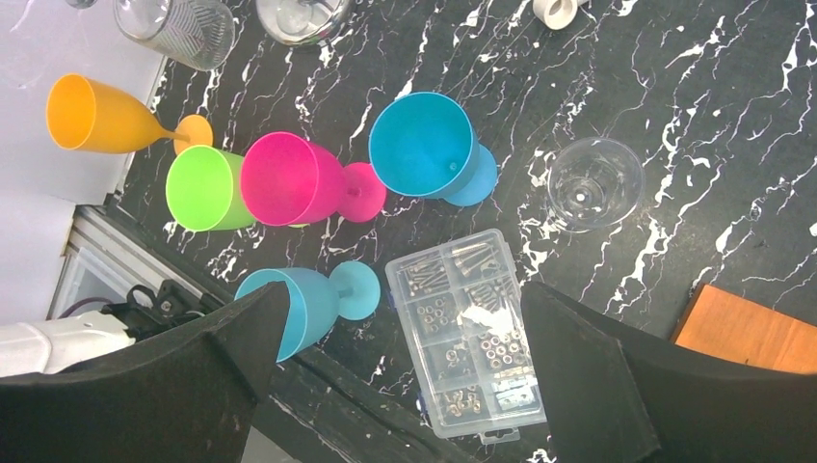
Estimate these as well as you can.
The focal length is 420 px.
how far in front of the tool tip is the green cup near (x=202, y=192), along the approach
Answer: 23.6 centimetres
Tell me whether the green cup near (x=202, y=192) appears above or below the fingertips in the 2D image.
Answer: above
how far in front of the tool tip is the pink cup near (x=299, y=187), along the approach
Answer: 24.6 centimetres
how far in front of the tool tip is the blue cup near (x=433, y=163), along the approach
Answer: 25.0 centimetres
